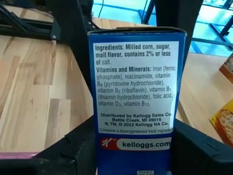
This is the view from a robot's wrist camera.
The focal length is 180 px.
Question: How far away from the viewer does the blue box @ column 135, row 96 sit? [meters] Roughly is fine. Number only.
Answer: 0.08

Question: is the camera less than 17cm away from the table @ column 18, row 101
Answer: no

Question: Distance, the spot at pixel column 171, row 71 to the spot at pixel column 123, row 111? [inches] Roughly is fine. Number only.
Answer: 1

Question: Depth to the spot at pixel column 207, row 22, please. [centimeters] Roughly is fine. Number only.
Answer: 301

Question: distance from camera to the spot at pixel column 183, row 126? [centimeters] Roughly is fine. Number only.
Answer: 9

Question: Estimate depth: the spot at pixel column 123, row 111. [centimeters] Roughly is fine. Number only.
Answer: 8

